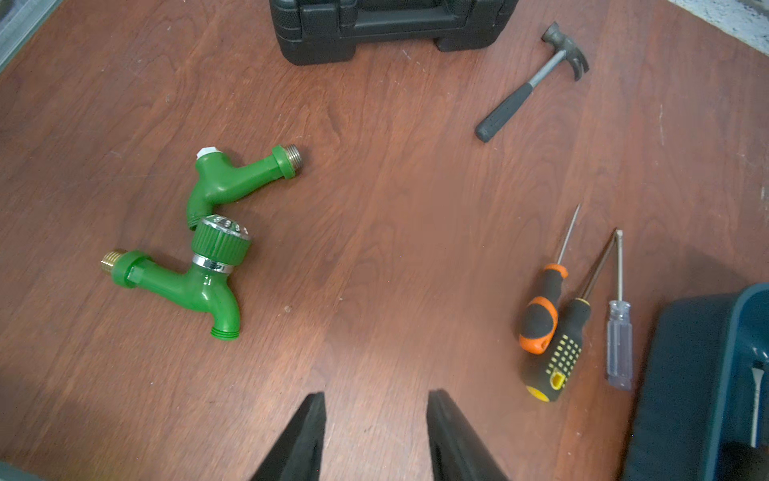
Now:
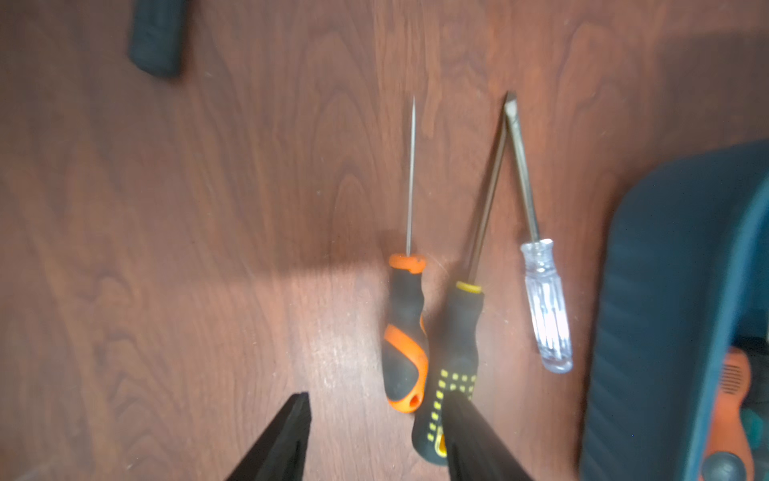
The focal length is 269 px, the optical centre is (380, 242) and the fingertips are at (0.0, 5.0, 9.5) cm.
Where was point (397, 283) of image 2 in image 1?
[549, 277]
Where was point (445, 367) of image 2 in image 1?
[566, 333]
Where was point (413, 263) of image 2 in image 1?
[563, 269]
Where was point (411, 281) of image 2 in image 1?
[558, 280]
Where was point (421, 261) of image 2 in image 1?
[567, 271]
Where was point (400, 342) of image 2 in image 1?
[546, 304]
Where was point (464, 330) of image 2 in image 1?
[580, 320]
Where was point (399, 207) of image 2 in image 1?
[554, 246]
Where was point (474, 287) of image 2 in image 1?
[587, 303]
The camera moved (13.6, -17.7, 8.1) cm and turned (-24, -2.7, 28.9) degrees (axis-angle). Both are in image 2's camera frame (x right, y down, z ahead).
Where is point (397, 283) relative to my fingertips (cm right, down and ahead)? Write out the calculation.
In image 1: (549, 277)
Lens distortion: small
Corrected for the turn = (549, 277) rotated by (24, 2.7, -28.9) degrees = (551, 61)
Parallax in y = 61 - 283 = -222 px
Pixels from centre = 61 - 242 = -181 px
Depth = (focal length × move down - pixels from centre × move ahead) / parallax = (269 × (-17.7) - (-181) × 8.1) / (-222) = (-4761.3 - (-1466.1)) / (-222) = -3295.2 / (-222) = 14.8 cm
Right of the camera ≈ 0.9 cm
Down from the camera ≈ 2.1 cm
Offset = (right, down, depth) - fingertips = (0.9, 2.1, 14.8) - (0.0, 5.0, 9.5) = (0.9, -2.9, 5.3) cm
Is that point where the fingertips would close? no
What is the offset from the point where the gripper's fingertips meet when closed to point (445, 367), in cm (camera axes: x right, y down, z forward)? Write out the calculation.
In image 1: (566, 333)
Lens distortion: small
Corrected for the turn = (566, 333) rotated by (24, 2.7, -28.9) degrees = (583, 113)
Parallax in y = 113 - 367 = -254 px
Pixels from centre = 113 - 242 = -129 px
Depth = (focal length × move down - pixels from centre × move ahead) / parallax = (269 × (-17.7) - (-129) × 8.1) / (-254) = (-4761.3 - (-1044.9)) / (-254) = -3716.4 / (-254) = 14.6 cm
Right of the camera ≈ 3.5 cm
Down from the camera ≈ 6.3 cm
Offset = (right, down, depth) - fingertips = (3.5, 6.3, 14.6) - (0.0, 5.0, 9.5) = (3.5, 1.3, 5.1) cm
Is that point where the fingertips would close? no
